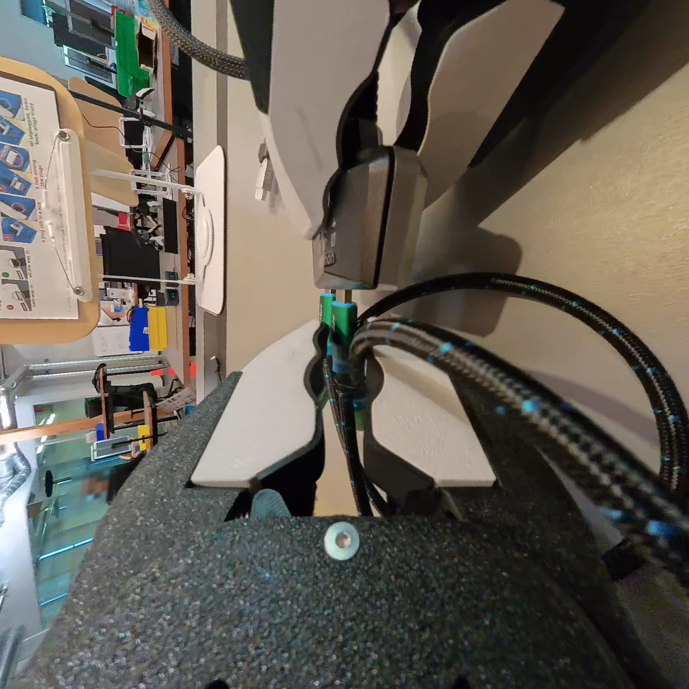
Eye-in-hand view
Question: Please tell me whether pixel [429, 348] or pixel [643, 443] is farther from the camera. Format: JSON
Answer: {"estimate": "pixel [643, 443]"}

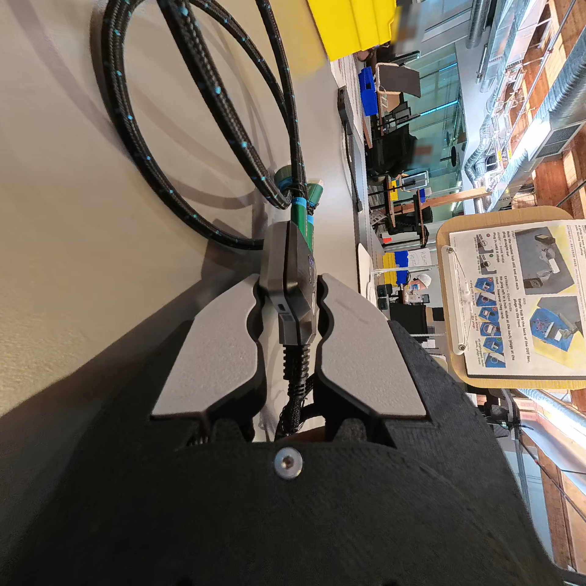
Question: Please tell me whether the pale worktop at [63, 222] or the illustrated instruction sheet at [520, 298] is farther from the camera. Format: JSON
Answer: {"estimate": "illustrated instruction sheet"}

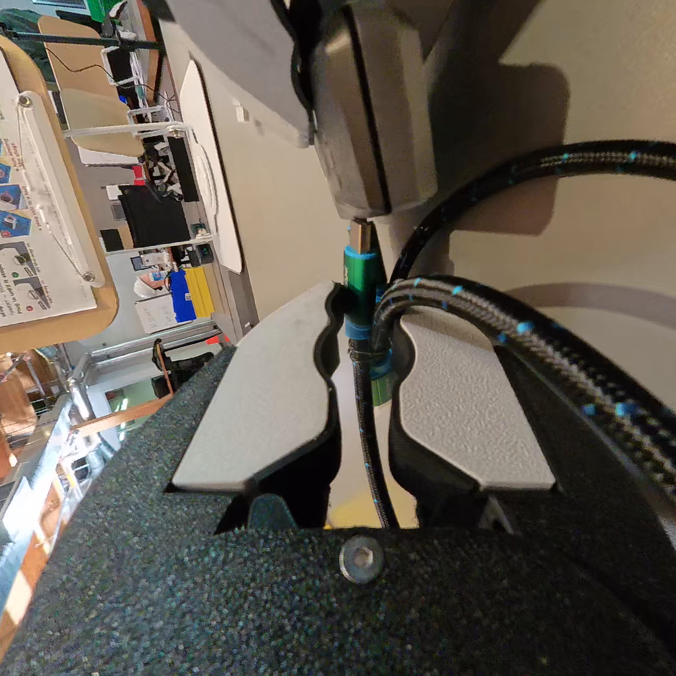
Question: Please tell me whether pixel [17, 524] or pixel [364, 199] is farther from the camera. Format: JSON
Answer: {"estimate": "pixel [17, 524]"}

